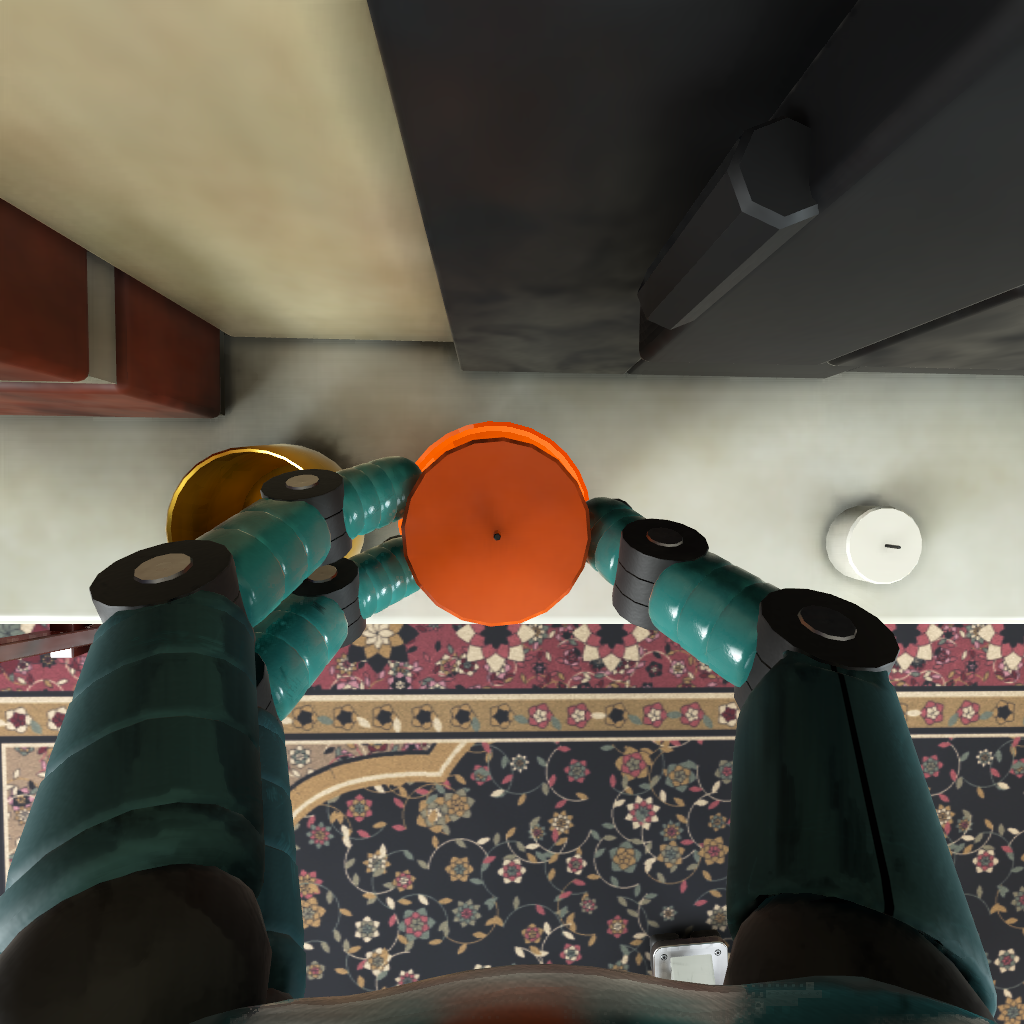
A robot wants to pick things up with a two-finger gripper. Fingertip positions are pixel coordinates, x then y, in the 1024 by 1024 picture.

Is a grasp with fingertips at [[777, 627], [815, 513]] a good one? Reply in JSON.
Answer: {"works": false, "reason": "misses"}

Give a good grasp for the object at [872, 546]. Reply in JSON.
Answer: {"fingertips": [[857, 601], [876, 484]]}

